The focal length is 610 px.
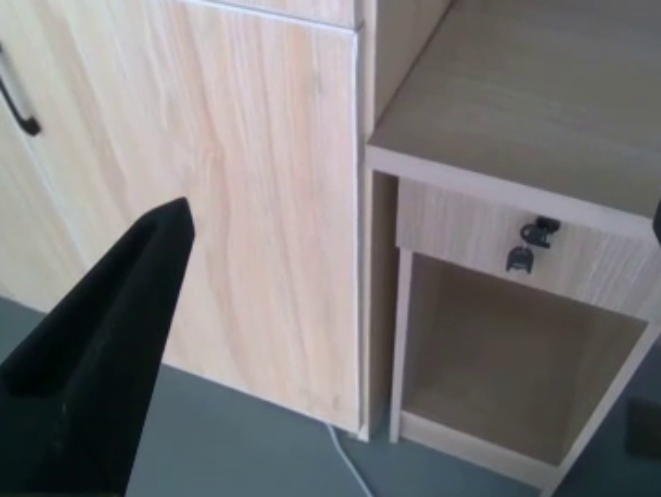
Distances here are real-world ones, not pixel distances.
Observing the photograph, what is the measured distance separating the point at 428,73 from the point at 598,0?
244mm

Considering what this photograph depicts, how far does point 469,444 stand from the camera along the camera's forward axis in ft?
3.120

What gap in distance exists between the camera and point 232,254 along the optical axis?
2.460 feet

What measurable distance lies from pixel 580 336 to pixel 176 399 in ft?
2.289

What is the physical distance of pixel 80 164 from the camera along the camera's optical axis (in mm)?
739

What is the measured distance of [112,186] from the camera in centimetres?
74.9

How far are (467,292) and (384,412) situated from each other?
0.248 m

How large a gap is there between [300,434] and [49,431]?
102.2cm

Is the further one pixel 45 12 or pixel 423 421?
pixel 423 421

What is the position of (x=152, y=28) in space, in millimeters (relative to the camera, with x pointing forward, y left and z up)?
(547, 153, 190)

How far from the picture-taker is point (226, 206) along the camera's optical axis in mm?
687

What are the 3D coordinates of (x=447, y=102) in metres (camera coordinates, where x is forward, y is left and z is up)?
(0.576, -0.110, 0.135)

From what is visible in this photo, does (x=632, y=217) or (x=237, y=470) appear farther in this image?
(x=237, y=470)

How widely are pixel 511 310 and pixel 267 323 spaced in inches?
17.47

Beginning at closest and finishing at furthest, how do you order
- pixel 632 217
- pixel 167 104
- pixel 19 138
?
pixel 632 217 < pixel 167 104 < pixel 19 138

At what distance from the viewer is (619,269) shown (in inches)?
21.29

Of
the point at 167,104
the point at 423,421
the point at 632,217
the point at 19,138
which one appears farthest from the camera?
the point at 423,421

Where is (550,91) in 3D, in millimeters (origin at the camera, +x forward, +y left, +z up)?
(582, -211, 149)

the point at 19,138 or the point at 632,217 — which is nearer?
the point at 632,217

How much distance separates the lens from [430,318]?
91.7cm

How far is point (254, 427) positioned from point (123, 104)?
63.1 centimetres

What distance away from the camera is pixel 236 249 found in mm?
736

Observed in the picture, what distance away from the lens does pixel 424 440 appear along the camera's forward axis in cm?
101.5
